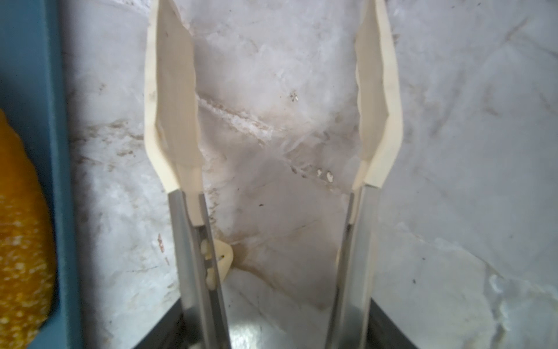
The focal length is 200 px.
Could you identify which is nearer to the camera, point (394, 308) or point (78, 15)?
point (394, 308)

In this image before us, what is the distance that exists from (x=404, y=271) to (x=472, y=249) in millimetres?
36

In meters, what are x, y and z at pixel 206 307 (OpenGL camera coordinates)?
(-0.022, -0.040, -0.062)

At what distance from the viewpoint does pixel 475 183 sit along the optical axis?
101 mm

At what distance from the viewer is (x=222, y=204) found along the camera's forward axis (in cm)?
10.8

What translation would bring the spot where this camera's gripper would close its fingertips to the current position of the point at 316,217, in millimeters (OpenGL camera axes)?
(21, 29, -9)

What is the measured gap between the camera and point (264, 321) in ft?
0.33

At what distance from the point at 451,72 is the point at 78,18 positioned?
223mm

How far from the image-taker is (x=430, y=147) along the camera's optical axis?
0.10 meters

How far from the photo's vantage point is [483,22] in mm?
108

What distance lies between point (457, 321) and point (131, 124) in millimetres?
200

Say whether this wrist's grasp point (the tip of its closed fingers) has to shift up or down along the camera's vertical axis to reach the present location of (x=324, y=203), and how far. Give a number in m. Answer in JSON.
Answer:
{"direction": "up", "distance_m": 0.036}

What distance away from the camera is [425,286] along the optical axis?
99mm

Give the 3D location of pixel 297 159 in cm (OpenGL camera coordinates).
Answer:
(1.2, 0.7, -10.7)

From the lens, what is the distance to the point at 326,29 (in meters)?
0.11

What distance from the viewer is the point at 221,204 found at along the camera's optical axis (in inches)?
4.24

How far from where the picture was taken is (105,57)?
0.12m

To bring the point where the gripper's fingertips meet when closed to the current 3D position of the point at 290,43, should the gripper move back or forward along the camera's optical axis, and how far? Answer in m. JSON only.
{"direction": "forward", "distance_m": 0.018}

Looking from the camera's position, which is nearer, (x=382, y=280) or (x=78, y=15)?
(x=382, y=280)

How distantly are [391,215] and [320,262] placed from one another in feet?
0.14

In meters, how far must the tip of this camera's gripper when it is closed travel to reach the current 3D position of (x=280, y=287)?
0.009

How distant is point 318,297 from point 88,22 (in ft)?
0.67

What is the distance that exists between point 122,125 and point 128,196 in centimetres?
3.9

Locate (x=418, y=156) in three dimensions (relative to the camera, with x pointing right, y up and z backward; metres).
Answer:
(0.076, 0.009, -0.104)
